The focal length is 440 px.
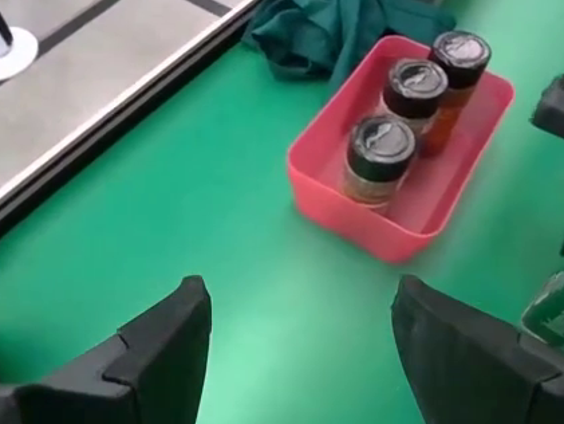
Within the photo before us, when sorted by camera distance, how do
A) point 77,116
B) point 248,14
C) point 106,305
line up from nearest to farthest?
point 106,305, point 248,14, point 77,116

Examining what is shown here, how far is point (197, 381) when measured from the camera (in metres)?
0.09

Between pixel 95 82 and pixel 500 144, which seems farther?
pixel 95 82

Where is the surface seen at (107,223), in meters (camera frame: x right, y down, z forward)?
(-0.156, 0.010, 0.381)

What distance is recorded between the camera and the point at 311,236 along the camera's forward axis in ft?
1.24

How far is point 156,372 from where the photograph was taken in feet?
0.21

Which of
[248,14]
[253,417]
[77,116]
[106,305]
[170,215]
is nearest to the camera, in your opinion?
[253,417]

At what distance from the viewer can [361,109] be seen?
431 mm

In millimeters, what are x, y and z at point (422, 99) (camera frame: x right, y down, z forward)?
(100, -80, 317)

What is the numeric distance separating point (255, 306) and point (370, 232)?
108mm

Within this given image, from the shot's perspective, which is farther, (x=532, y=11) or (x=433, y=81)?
(x=532, y=11)

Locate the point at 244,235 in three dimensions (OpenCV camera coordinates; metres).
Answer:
(-0.033, 0.021, 0.377)

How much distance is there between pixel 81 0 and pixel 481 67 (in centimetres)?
211.8

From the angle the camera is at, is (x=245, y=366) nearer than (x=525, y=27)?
Yes

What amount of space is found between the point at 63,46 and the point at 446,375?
2.08m

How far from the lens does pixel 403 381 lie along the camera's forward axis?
319 millimetres

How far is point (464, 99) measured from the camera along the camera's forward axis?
1.190 feet

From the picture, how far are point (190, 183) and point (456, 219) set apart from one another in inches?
9.53

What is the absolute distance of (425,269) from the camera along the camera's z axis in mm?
366

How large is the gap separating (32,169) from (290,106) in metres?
0.26

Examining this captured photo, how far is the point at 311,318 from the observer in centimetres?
34.1

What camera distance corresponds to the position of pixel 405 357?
0.320ft

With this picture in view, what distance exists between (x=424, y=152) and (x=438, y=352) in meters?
0.36
